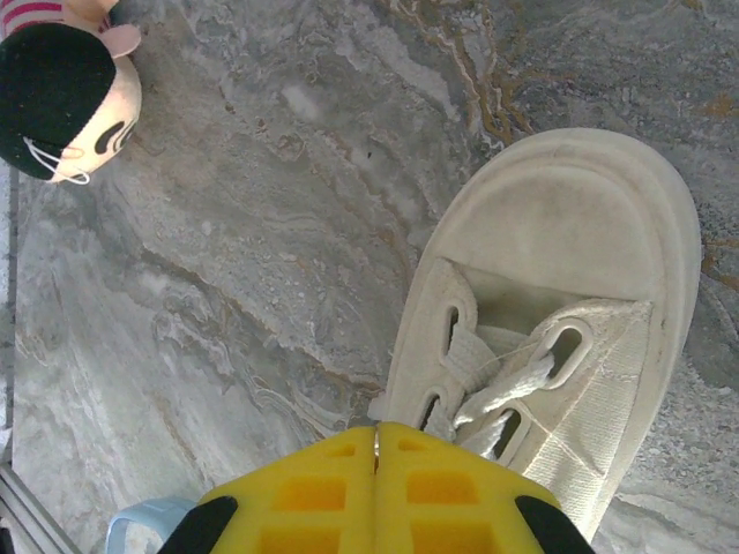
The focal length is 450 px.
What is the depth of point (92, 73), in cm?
28.8
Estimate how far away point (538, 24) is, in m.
0.184
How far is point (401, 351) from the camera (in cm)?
18.1
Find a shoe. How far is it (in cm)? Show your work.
Position in the image: (550, 305)
Endpoints: (428, 244), (671, 370)
Size in the image = √((671 - 428)² + (370 - 244)²) = 274 px
True size ≈ 8.7 cm
Distance = focal length · true size / size in the image = 450 · 8.7 / 274 = 14.3 cm
